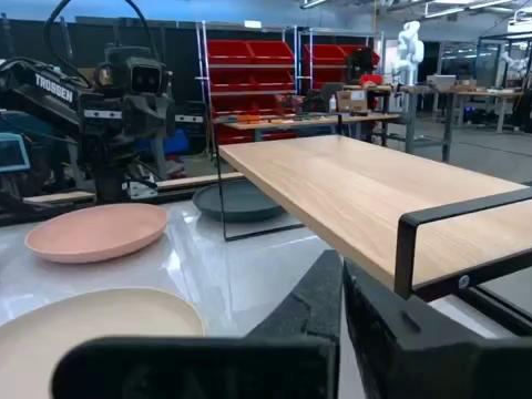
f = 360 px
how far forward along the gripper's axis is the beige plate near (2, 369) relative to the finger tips 0.132 m
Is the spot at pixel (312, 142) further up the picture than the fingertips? yes
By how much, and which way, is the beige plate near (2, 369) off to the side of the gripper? left by 0.260 m
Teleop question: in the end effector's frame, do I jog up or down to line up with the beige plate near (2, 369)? down
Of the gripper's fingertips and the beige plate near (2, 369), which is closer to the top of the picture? the gripper's fingertips
